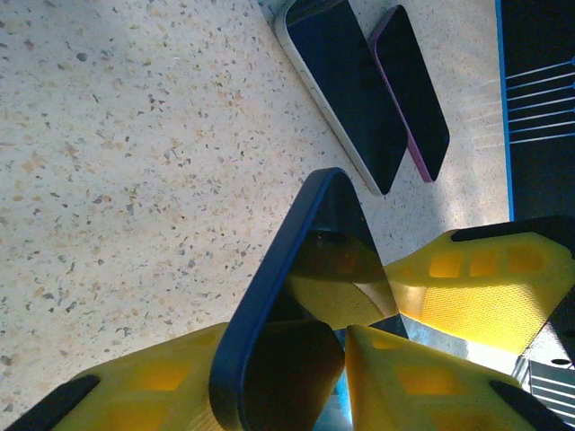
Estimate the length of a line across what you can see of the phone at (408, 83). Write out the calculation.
Physical span ~ 14.6 cm
Endpoints: (383, 16), (439, 167)
Span in the image = sqrt((439 - 383)**2 + (167 - 16)**2) = 161 px
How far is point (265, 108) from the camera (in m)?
0.19
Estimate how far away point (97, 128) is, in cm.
12.8
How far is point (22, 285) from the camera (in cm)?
11.1
